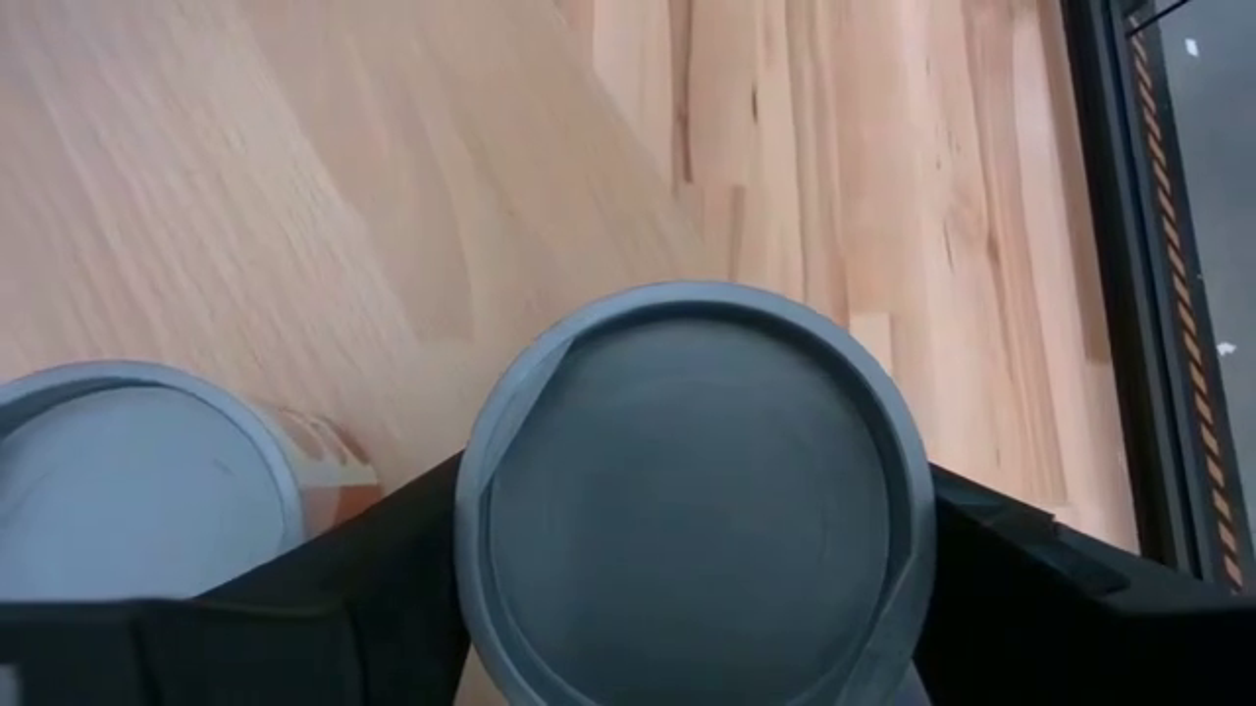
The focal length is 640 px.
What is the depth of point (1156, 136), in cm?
37.4
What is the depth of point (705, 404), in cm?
9.5
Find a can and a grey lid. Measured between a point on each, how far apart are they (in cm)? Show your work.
Can: at (171, 479), depth: about 10.7 cm
Grey lid: at (695, 497), depth: about 9.4 cm
Gap in the image plane: about 8.7 cm
Depth gap = 10.7 - 9.4 = 1.3 cm
Straight-line distance = sqrt(gap in the image plane^2 + depth gap^2) = sqrt(8.7^2 + 1.3^2) = 8.8 cm
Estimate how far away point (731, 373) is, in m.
0.094
